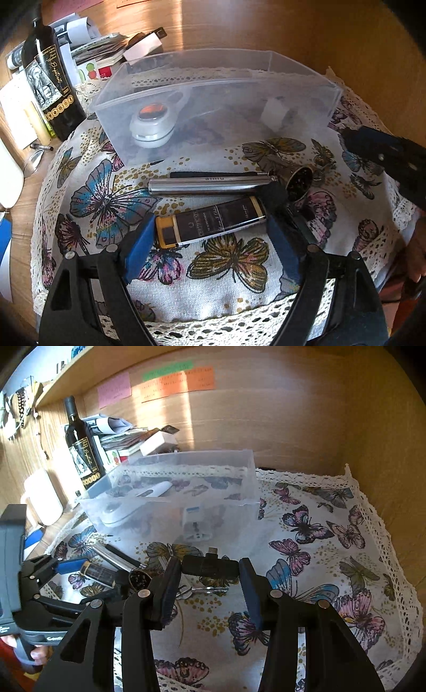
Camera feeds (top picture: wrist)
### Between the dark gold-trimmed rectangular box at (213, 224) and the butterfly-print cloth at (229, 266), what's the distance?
3.1 cm

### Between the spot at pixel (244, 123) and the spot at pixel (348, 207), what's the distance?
13.3 cm

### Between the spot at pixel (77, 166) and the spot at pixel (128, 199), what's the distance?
9.2 cm

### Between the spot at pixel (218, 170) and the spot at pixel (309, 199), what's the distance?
8.7 cm

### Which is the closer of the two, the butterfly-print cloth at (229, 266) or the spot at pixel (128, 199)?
the butterfly-print cloth at (229, 266)

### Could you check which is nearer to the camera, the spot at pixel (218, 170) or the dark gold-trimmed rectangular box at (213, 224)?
the dark gold-trimmed rectangular box at (213, 224)

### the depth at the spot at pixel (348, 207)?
11.8 cm

